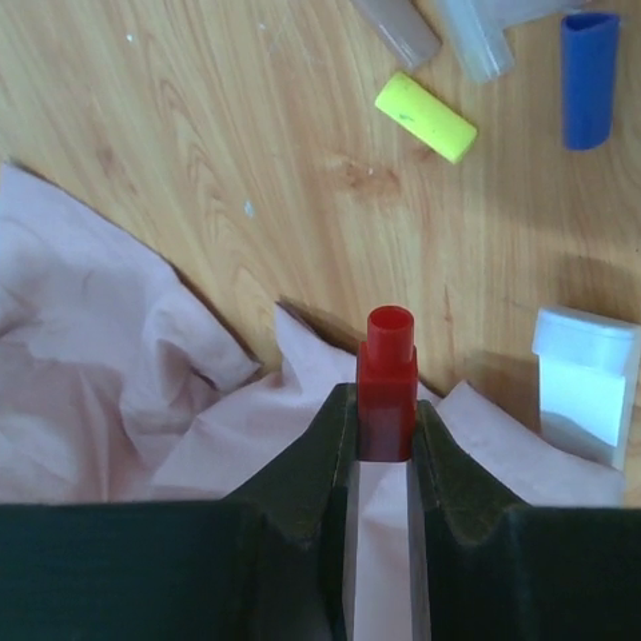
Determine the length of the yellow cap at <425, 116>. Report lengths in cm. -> 3.1
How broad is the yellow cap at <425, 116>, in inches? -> 0.5
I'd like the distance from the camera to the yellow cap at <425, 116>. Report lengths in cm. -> 16.9
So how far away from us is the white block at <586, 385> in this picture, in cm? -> 18.9
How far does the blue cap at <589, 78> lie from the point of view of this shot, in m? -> 0.136
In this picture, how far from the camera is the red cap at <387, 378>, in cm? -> 10.9
